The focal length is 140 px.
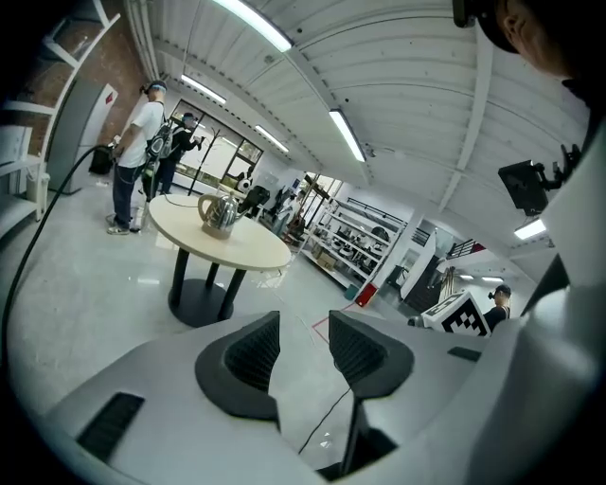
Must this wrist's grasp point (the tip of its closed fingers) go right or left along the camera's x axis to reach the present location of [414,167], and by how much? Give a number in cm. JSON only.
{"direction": "right", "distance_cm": 205.0}

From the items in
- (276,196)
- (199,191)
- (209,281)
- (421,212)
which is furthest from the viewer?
(276,196)

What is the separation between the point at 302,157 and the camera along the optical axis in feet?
14.702

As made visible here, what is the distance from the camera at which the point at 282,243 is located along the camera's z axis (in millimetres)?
1208

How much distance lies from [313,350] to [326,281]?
201.9 cm

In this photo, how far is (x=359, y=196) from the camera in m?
7.486

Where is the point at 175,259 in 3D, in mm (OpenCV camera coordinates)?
(-1413, 186, 1264)

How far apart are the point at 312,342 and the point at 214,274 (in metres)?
1.193

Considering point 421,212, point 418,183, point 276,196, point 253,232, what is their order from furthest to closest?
point 276,196 > point 421,212 > point 418,183 > point 253,232

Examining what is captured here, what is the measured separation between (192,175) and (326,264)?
5152 millimetres

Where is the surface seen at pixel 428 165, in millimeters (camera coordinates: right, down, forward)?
(2124, -1315, 1803)

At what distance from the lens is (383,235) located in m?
2.908

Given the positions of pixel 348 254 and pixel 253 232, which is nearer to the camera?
pixel 253 232

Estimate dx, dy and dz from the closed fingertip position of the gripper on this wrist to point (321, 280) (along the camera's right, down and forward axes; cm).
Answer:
(37.9, 79.4, 294.8)

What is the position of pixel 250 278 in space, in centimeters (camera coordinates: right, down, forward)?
(-70.6, 47.4, 179.9)

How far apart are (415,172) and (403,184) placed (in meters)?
0.629

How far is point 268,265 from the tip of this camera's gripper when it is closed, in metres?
0.611

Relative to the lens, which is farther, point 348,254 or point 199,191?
point 199,191

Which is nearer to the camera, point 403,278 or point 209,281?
point 209,281

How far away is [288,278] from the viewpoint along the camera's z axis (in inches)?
93.91

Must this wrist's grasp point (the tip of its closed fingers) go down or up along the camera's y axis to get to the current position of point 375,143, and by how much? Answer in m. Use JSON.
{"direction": "up", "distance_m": 1.883}

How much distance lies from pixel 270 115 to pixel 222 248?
3.845 m

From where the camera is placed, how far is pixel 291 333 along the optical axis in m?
1.276

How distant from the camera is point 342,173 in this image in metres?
4.193

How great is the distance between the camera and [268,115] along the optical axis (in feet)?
8.997

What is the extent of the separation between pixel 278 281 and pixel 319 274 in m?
1.535

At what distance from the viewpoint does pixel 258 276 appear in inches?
77.10
